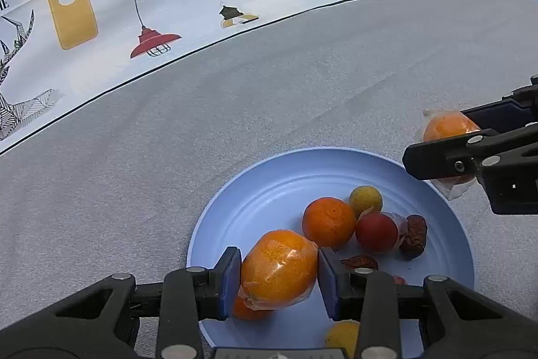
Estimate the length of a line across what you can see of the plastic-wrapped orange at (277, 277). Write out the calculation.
True size ≈ 3.5 cm
Opposite edges: (275, 308), (282, 230)
Size in pixels = √((282 − 275)² + (308 − 230)²) = 78 px
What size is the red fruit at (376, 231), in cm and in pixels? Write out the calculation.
True size ≈ 2.8 cm
Opposite edges: (369, 251), (384, 214)
Size in pixels = √((384 − 369)² + (251 − 214)²) = 40 px
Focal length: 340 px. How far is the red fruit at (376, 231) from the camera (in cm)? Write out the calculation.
Distance from the camera = focal length × true size ÷ size in pixels = 340 × 2.8 ÷ 40 = 23.8 cm
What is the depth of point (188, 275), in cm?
10.0
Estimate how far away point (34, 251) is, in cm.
23.5
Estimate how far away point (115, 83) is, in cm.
39.2
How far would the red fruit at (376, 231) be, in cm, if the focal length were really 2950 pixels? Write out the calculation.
Distance from the camera = focal length × true size ÷ size in pixels = 2950 × 2.8 ÷ 40 = 206.5 cm
